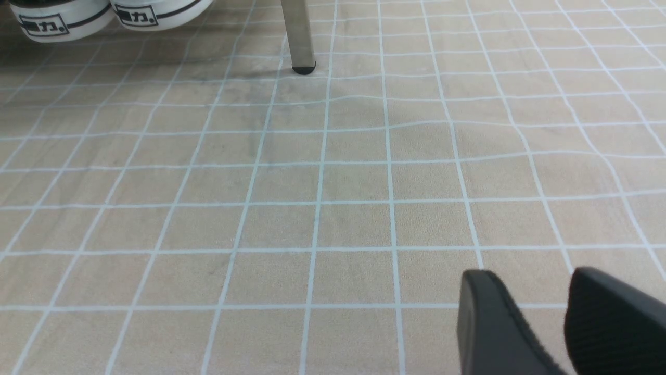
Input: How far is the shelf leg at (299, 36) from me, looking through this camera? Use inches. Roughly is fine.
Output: 16
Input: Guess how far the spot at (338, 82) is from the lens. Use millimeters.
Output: 413
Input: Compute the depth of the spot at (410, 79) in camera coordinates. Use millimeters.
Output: 409
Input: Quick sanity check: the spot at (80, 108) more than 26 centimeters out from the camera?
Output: Yep
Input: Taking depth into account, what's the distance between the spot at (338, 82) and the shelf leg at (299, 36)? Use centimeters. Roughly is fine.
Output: 5
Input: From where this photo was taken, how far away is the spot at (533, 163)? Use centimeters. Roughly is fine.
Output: 32
